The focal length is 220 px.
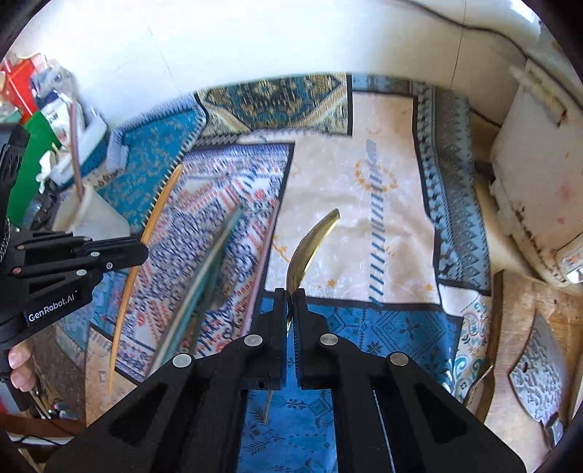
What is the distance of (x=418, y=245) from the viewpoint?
18.9cm

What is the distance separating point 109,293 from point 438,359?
372 mm

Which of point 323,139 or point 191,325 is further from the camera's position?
point 323,139

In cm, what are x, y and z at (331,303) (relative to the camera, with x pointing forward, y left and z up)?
(18.7, -4.0, -5.4)

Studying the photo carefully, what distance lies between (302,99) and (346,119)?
7.0 centimetres

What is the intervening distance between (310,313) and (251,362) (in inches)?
1.41

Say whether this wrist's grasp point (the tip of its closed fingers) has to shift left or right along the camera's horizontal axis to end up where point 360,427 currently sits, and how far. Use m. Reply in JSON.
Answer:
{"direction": "right", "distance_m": 0.018}

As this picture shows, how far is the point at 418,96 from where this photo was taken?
0.22 meters

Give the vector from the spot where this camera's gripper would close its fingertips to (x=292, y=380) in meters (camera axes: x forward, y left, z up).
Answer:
(0.033, -0.005, -0.081)

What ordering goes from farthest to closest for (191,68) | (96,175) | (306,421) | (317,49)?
(96,175) → (191,68) → (317,49) → (306,421)

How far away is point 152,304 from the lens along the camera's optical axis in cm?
21.1

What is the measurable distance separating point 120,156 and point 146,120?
0.09 meters

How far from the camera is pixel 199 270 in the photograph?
0.707 feet

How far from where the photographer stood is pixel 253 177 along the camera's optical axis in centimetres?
26.2

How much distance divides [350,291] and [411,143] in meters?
0.22

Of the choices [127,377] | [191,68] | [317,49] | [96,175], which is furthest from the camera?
[96,175]

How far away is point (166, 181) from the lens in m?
0.29

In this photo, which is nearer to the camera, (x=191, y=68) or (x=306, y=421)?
(x=306, y=421)

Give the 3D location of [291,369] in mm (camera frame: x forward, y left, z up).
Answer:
(168, -5, -109)

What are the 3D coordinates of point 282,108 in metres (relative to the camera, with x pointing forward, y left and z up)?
(0.302, 0.004, 0.203)

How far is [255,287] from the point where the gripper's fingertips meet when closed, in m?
0.08

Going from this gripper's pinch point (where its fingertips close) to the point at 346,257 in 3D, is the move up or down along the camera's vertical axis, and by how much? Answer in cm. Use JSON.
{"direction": "up", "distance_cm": 2.1}

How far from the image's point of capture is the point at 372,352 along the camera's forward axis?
6.37 inches

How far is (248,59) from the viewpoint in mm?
245

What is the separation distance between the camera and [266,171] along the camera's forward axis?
0.26m

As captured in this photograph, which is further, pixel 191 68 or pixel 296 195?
pixel 191 68

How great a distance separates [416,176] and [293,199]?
6.07 inches
